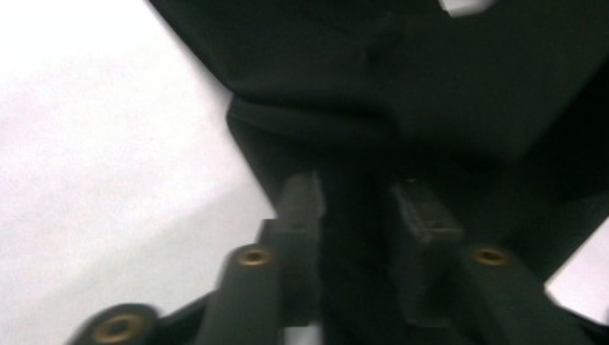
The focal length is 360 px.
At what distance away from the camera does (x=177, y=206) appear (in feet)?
0.352

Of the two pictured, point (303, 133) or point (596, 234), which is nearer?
point (303, 133)

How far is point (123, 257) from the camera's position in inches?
3.84

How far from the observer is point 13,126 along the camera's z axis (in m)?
0.104

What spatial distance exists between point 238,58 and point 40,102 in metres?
0.060

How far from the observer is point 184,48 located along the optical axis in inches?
4.91

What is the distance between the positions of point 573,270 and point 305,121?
5.08 inches

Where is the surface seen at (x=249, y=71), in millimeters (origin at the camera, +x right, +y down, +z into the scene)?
(-17, -32, 112)

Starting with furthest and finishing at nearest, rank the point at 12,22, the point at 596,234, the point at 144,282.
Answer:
the point at 596,234, the point at 12,22, the point at 144,282

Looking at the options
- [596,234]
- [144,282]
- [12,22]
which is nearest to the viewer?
[144,282]

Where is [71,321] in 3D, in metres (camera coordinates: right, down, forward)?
(-0.057, 0.037, 0.088)

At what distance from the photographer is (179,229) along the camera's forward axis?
0.105m

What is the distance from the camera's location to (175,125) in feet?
0.388

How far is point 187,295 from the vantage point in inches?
3.85

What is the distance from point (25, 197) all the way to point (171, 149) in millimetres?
39

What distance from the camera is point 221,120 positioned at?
11.9 centimetres

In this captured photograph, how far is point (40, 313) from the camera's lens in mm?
88

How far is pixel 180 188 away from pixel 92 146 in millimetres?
28

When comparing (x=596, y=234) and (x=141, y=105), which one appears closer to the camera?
(x=141, y=105)

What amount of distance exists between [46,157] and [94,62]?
0.036m

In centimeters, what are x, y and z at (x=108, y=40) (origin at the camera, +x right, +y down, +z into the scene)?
(-6.7, -4.5, 12.4)

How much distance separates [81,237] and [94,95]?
0.151ft

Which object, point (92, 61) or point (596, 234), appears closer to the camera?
point (92, 61)
